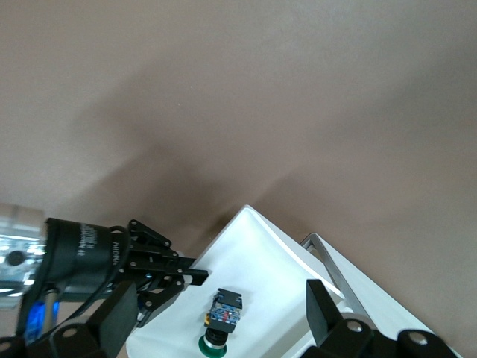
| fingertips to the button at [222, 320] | 22.3 cm |
